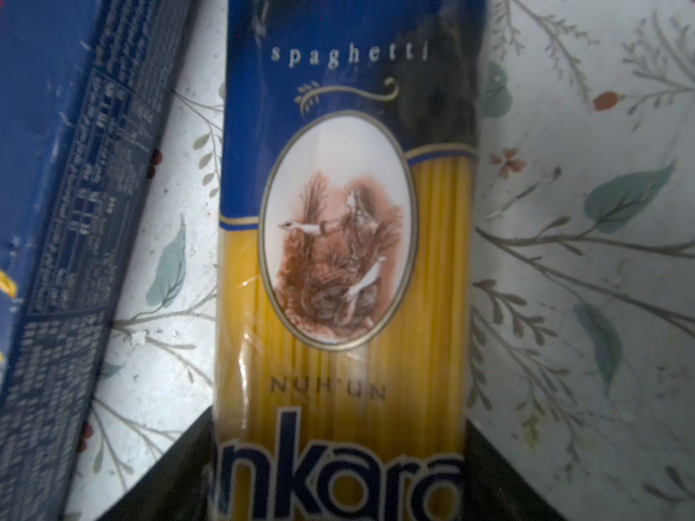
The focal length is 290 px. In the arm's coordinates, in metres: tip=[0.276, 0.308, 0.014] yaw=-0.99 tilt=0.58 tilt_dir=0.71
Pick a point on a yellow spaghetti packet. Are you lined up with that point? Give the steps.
Yellow spaghetti packet: at (349, 150)
Going straight down, the gripper lands at: (329, 421)
Offset right in the picture ≈ 0.008 m
Offset up in the picture ≈ 0.072 m
Picture right, in the arm's axes = (cos(yaw), sin(yaw)) = (cos(-0.99), sin(-0.99)) = (0.549, -0.836)
Picture up, in the arm's axes = (-sin(yaw), cos(yaw)) = (0.836, 0.549)
Move = offset right × picture right + offset up × picture up = 0.008 × (0.549, -0.836) + 0.072 × (0.836, 0.549) = (0.065, 0.033) m
New position = tip + move = (0.276, 0.308) + (0.065, 0.033) = (0.341, 0.341) m
Length of the move = √(0.065² + 0.033²) = 0.073 m
Lined up (within 0.02 m)? 0.073 ≥ 0.02, so no
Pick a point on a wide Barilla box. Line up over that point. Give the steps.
Wide Barilla box: at (50, 77)
Going straight down, the gripper lands at: (329, 421)
Offset right in the picture ≈ -0.068 m
Offset up in the picture ≈ 0.091 m
Picture right, in the arm's axes = (cos(yaw), sin(yaw)) = (cos(-0.99), sin(-0.99)) = (0.549, -0.836)
Picture up, in the arm's axes = (-sin(yaw), cos(yaw)) = (0.836, 0.549)
Move = offset right × picture right + offset up × picture up = -0.068 × (0.549, -0.836) + 0.091 × (0.836, 0.549) = (0.039, 0.107) m
New position = tip + move = (0.276, 0.308) + (0.039, 0.107) = (0.315, 0.415) m
Length of the move = √(0.039² + 0.107²) = 0.114 m
Lined up before the move (within 0.02 m)? 0.114 ≥ 0.02, so no
